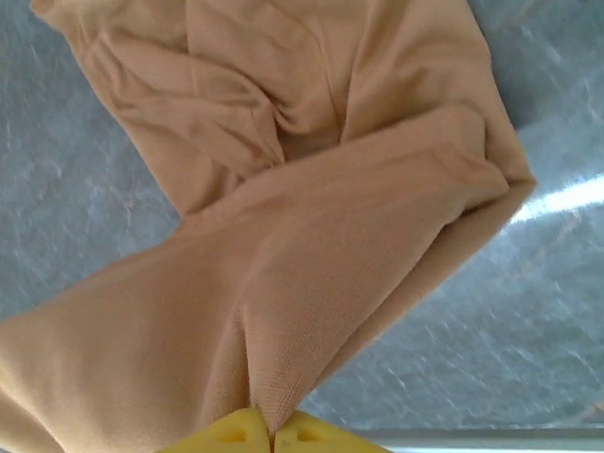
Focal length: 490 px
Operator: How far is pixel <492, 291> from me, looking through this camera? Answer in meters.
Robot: Relative to the camera, pixel <492, 291> sits at a depth of 0.269 meters.
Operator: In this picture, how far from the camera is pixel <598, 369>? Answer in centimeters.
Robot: The z-distance from the camera to pixel <598, 369> is 26.7 centimeters.
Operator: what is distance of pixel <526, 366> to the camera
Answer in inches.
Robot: From the viewpoint of this photo, pixel <526, 366> is 11.2 inches away.
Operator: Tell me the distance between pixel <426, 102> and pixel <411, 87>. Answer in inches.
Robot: distance from pixel <426, 102> to pixel <411, 87> is roughly 0.4 inches
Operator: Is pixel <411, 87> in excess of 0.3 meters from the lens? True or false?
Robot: false
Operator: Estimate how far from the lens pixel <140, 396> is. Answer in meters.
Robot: The distance from the camera to pixel <140, 396> is 0.154 meters.
